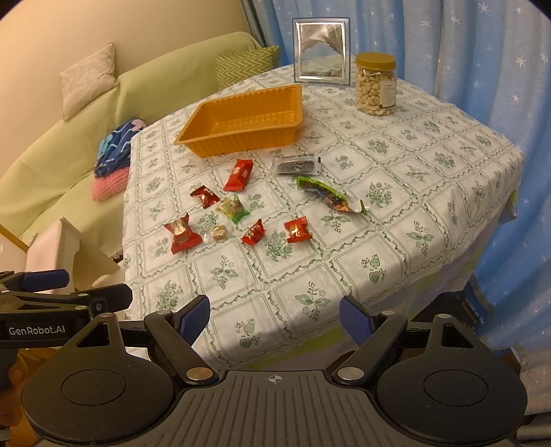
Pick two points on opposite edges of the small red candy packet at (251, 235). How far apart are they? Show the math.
True span: about 3.5 cm
Endpoints: (245, 243), (262, 225)
Apparent span = sqrt((262 - 245)^2 + (243 - 225)^2) = 25 px
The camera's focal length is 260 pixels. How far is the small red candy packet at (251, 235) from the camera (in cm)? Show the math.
Depth = focal length * true span / apparent span = 260 * 3.5 / 25 = 36.4 cm
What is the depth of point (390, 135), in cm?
46.5
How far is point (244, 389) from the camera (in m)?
0.052
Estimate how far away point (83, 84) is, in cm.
106.4
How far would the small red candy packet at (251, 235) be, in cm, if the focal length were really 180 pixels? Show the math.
Depth = focal length * true span / apparent span = 180 * 3.5 / 25 = 25.2 cm
